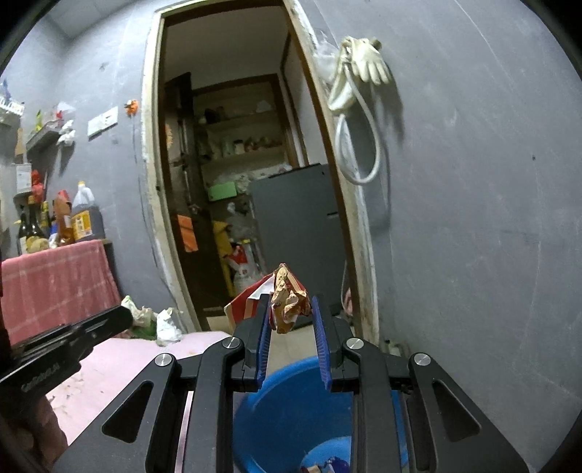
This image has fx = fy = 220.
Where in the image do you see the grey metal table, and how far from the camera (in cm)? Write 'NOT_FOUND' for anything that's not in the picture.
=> NOT_FOUND
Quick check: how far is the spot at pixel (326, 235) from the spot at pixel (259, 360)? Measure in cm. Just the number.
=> 112.8
